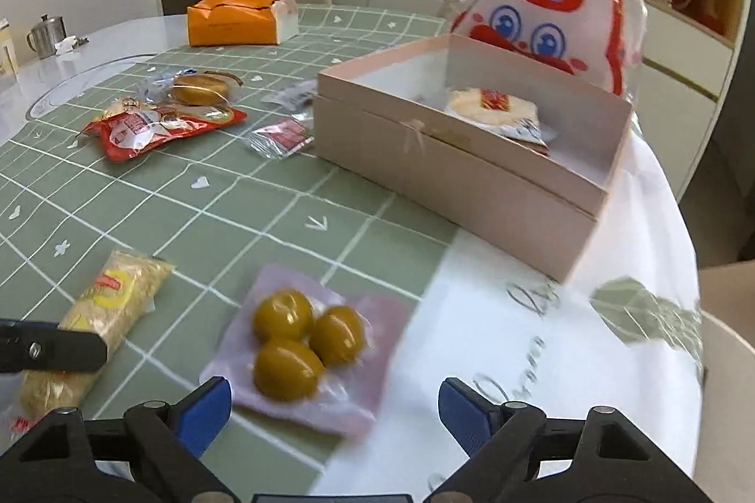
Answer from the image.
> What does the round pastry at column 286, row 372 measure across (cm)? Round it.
3 cm
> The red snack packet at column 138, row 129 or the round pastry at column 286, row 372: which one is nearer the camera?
the round pastry
